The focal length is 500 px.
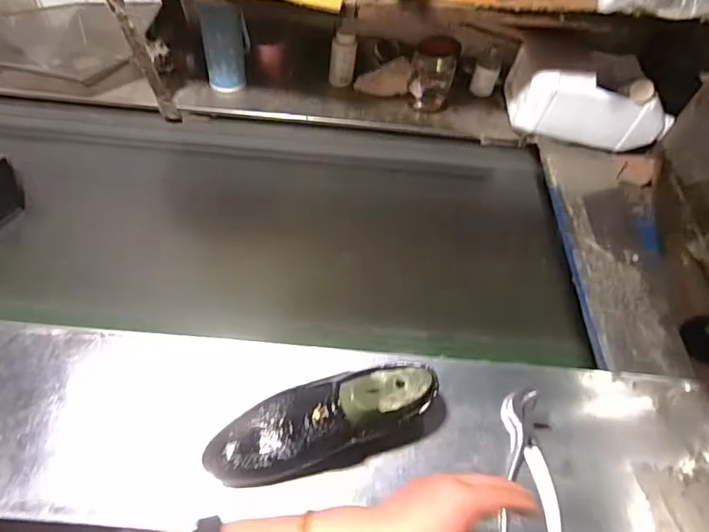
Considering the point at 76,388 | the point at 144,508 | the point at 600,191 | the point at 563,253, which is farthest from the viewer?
the point at 600,191

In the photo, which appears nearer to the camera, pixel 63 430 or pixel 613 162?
pixel 63 430

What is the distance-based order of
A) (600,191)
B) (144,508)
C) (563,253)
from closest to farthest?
1. (144,508)
2. (563,253)
3. (600,191)

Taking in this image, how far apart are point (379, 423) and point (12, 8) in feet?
3.520

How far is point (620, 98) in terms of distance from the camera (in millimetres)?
889

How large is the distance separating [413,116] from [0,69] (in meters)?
0.797

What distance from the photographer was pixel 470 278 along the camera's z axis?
80.9cm

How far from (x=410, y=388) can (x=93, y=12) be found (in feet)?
3.375

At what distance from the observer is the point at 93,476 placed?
0.542 meters

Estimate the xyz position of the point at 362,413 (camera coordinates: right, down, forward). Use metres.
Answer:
(0.008, 0.154, 0.520)

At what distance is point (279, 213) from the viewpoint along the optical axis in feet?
2.941

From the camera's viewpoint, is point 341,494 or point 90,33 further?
point 90,33

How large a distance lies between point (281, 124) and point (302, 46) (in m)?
0.183

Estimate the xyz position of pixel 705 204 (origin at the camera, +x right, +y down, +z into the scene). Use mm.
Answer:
(719, -126, 1037)

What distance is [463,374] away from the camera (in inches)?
25.74

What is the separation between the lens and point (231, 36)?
2.908 feet

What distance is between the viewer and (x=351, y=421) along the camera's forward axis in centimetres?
51.6

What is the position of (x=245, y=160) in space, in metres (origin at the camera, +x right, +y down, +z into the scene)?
(-0.206, -0.198, 0.930)

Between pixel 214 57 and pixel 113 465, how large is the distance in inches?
27.82

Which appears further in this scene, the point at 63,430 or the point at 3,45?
the point at 3,45

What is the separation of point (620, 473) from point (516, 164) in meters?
0.564

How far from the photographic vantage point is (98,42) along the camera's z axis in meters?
0.997

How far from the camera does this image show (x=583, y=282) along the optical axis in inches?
30.96
